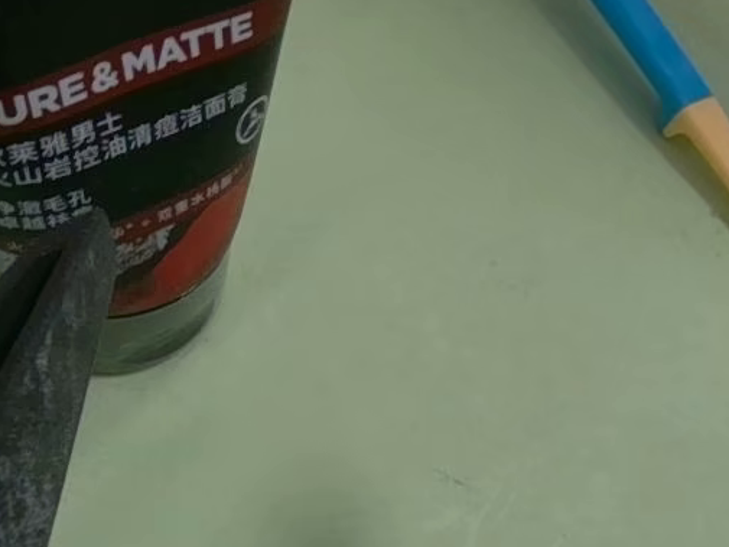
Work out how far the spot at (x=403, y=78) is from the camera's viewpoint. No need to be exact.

About 26 centimeters

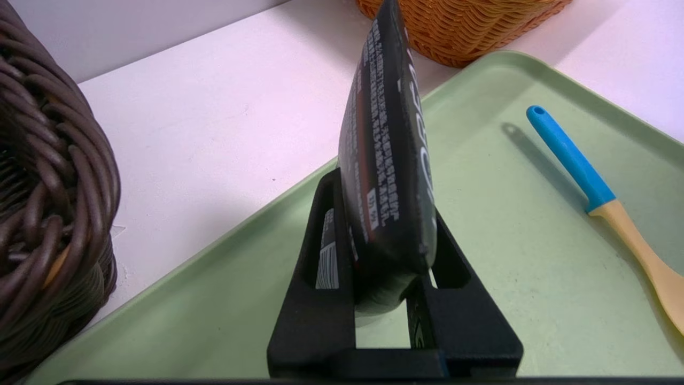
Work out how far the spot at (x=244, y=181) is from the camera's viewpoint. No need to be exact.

About 21 centimeters

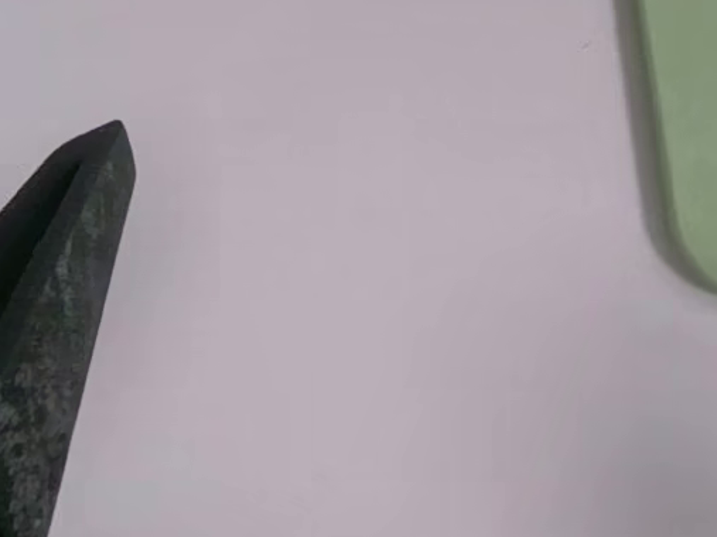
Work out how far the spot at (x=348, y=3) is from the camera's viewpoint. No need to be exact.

About 38 centimeters

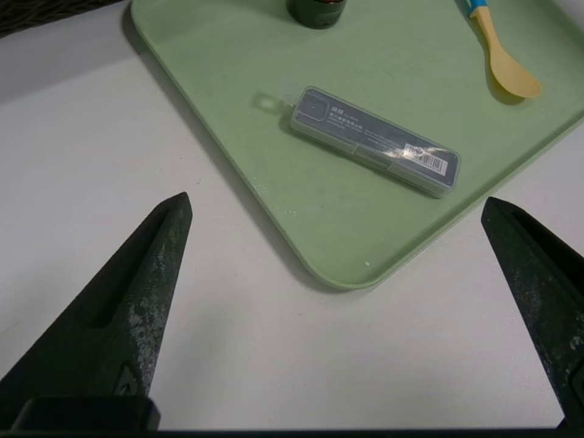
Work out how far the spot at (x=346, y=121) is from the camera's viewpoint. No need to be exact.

About 27 centimeters

